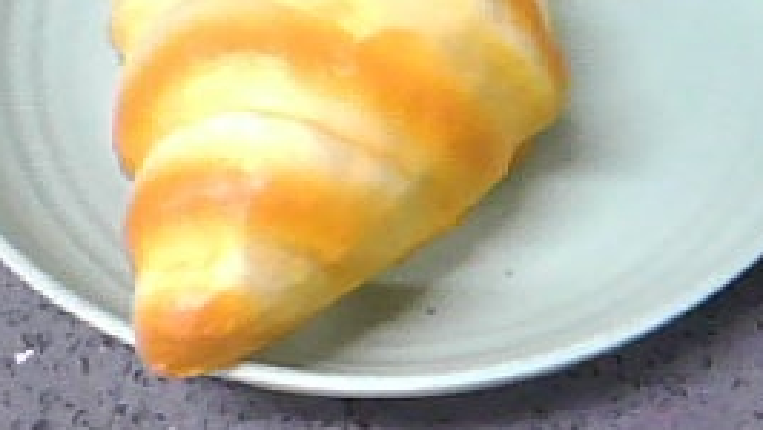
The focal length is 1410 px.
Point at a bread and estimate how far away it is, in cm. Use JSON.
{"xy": [337, 41], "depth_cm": 23.4}
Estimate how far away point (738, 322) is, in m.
0.275
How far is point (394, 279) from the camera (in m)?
0.274
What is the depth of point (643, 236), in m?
0.276
